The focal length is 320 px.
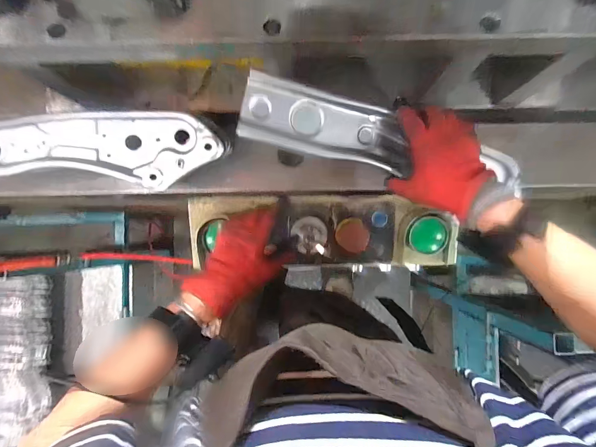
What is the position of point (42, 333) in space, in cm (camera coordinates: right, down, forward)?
(-73.9, 31.9, 95.4)

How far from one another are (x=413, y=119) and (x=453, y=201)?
0.366 ft

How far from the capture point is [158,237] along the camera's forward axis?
128.4cm

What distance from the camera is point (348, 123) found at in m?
0.420

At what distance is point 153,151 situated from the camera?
1.653 feet

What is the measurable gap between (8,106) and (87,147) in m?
0.347

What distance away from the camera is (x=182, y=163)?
1.611 ft

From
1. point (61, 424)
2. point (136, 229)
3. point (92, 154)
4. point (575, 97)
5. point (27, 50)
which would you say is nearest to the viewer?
point (61, 424)

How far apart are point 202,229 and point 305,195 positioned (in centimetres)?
19.2

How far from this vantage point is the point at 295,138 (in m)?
0.417

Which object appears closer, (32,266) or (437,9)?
(437,9)

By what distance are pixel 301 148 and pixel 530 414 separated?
35.1 centimetres

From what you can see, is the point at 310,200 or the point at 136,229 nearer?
the point at 310,200

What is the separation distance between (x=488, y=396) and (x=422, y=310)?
1.423 metres

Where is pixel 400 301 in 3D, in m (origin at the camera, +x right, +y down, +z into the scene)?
(0.429, 0.327, 1.326)

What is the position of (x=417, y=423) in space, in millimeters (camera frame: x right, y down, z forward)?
(85, 142, 223)

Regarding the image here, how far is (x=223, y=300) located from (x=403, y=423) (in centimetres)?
23.2

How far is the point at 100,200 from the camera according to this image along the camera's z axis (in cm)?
99.4

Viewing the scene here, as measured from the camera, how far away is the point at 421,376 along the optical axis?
24.8 centimetres

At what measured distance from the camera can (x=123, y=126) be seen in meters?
0.495

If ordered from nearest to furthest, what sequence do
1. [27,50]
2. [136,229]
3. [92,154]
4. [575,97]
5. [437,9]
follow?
1. [437,9]
2. [27,50]
3. [92,154]
4. [575,97]
5. [136,229]

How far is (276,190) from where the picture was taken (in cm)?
60.5

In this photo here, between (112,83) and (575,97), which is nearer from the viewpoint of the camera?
(112,83)
